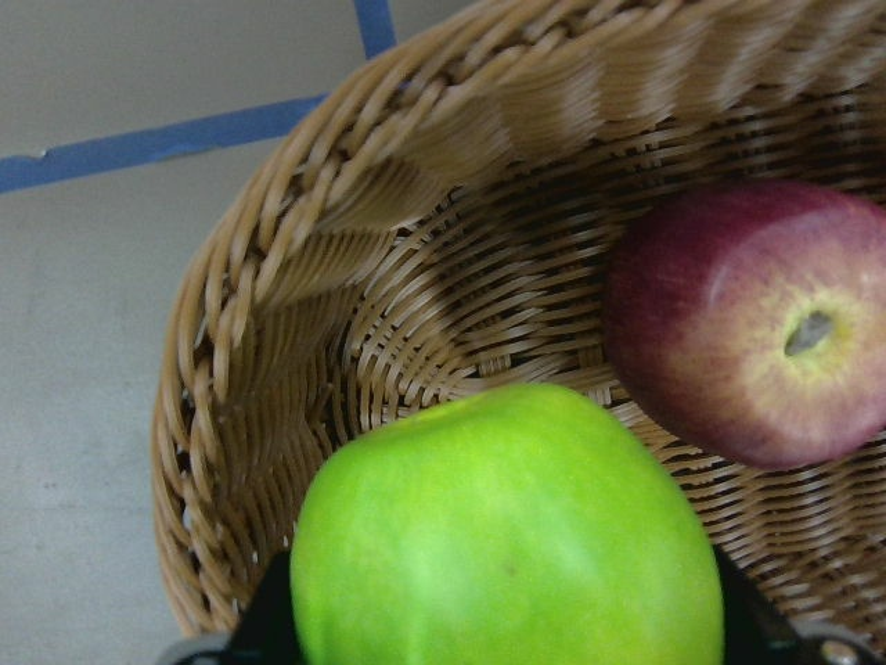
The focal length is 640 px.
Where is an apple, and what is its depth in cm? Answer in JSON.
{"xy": [500, 527], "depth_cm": 12.5}
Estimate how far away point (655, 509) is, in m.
0.131
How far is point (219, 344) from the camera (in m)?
0.142
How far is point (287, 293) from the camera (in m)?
0.157
